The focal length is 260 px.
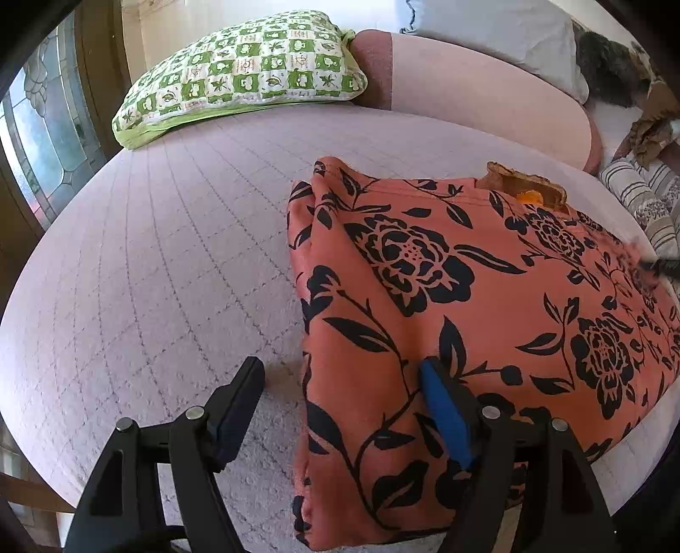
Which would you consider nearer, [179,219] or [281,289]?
[281,289]

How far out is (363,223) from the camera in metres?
0.17

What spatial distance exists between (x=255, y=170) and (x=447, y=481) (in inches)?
11.22

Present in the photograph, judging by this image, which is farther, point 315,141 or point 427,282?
point 315,141

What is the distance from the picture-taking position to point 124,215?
198 mm

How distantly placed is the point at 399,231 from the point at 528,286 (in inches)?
3.96

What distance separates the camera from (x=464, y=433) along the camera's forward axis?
6.7 centimetres

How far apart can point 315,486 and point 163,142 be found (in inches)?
20.37

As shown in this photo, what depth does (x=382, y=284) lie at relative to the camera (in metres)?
0.14

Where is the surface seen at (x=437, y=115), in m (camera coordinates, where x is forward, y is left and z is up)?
(0.469, -0.221, 0.405)

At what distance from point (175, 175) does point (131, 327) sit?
20.4 centimetres

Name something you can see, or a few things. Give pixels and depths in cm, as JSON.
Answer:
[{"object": "quilted bed", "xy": [170, 255], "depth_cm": 16.3}, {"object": "coral floral garment", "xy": [446, 323], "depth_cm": 13.1}]

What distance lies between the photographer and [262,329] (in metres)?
0.13

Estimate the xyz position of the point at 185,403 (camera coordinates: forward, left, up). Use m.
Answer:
(0.105, 0.077, -0.055)

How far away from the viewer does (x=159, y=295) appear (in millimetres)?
142

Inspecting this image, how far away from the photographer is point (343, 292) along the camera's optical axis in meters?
0.12

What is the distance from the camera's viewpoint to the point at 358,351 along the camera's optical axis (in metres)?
0.11

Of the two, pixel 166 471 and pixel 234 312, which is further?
pixel 234 312
